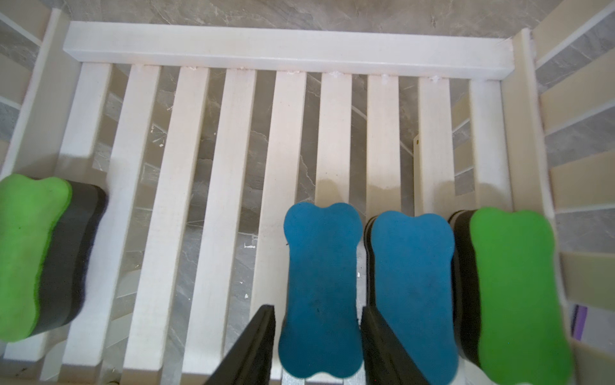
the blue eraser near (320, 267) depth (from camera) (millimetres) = 97
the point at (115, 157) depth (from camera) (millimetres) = 130
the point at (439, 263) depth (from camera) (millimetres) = 101
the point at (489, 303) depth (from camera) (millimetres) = 96
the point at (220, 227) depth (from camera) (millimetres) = 124
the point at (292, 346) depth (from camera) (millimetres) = 90
